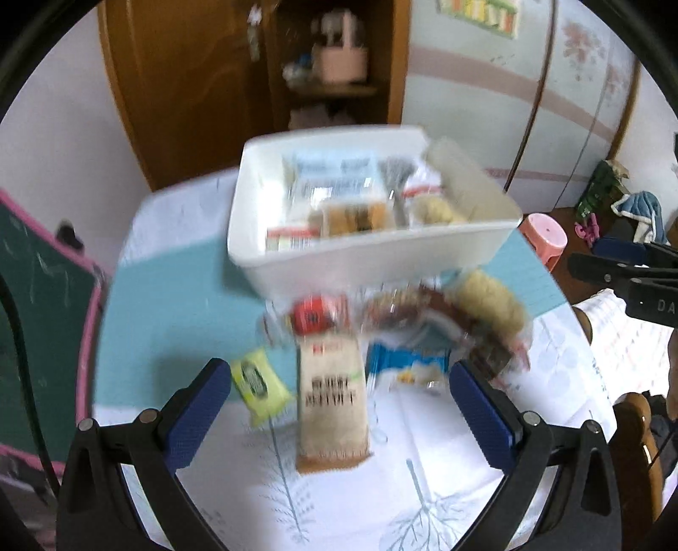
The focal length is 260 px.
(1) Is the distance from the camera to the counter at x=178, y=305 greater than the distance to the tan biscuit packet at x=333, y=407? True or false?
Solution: true
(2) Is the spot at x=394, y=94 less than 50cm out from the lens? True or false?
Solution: false
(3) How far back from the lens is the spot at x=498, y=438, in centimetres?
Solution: Roughly 5.9cm.
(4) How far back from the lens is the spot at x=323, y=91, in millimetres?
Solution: I'd say 704mm.
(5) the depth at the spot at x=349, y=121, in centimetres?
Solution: Its depth is about 102.6cm.
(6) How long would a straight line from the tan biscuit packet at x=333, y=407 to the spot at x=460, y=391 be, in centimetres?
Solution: Around 13.9cm.
